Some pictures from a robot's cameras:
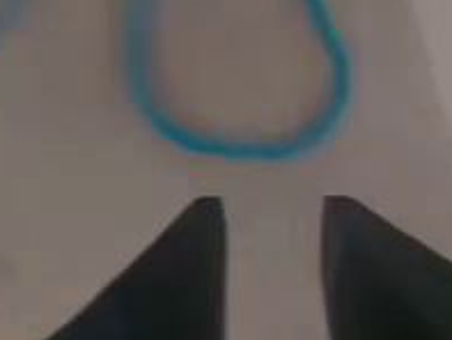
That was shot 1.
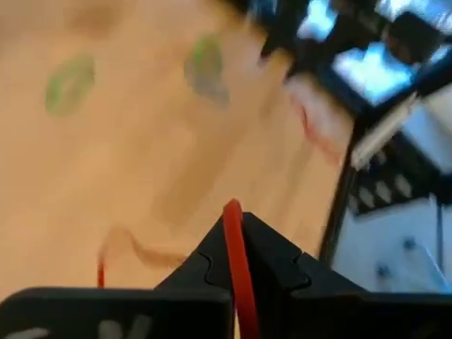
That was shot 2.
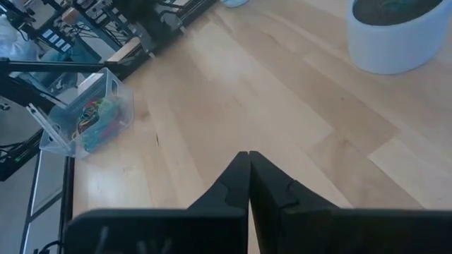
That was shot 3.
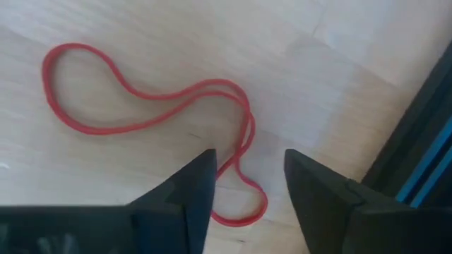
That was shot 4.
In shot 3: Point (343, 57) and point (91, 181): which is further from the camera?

point (91, 181)

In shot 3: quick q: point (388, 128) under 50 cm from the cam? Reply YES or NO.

YES.

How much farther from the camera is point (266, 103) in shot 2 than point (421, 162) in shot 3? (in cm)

28.8

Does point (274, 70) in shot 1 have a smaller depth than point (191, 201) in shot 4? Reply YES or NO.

NO.

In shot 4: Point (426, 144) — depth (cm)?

11.9

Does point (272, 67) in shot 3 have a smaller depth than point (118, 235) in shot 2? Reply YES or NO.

NO.

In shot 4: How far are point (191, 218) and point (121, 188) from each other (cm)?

4.8

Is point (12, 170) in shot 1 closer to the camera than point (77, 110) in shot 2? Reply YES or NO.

YES.

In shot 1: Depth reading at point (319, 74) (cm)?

15.0

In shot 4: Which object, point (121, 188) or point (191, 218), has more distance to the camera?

point (121, 188)

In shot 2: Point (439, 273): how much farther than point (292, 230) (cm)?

168.3

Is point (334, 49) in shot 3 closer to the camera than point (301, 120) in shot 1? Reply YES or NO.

NO.

